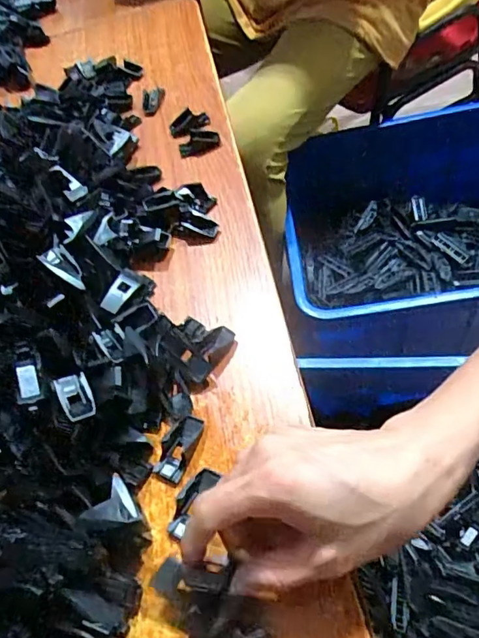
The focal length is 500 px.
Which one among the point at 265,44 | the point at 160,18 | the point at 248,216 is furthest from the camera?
the point at 265,44

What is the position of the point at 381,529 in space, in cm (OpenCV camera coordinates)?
(6.2, 9.2, 21.9)

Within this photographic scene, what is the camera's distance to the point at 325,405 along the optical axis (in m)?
0.702

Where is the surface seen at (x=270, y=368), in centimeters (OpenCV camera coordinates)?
(2.1, 3.3, 33.6)

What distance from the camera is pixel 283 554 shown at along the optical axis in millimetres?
234

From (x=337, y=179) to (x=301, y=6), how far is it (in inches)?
12.75

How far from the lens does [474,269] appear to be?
745 millimetres

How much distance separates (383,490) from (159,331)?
191 millimetres

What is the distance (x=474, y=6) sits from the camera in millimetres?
916

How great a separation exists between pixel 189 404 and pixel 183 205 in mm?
182

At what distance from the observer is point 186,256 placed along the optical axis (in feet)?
1.352

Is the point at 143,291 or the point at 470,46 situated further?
the point at 470,46

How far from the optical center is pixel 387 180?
1007mm

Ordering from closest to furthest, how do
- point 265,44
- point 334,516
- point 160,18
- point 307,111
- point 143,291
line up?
point 334,516
point 143,291
point 160,18
point 307,111
point 265,44

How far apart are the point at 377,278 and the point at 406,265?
0.049 meters

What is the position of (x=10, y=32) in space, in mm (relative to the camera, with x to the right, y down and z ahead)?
(-301, -377, 658)

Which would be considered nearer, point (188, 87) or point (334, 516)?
point (334, 516)

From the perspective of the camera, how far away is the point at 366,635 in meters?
0.245

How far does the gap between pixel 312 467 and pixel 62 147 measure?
0.355 m

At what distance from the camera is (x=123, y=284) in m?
0.368

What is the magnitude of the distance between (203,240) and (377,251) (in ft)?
1.529

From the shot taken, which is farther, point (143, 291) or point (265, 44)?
point (265, 44)

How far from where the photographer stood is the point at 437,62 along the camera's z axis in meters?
0.940
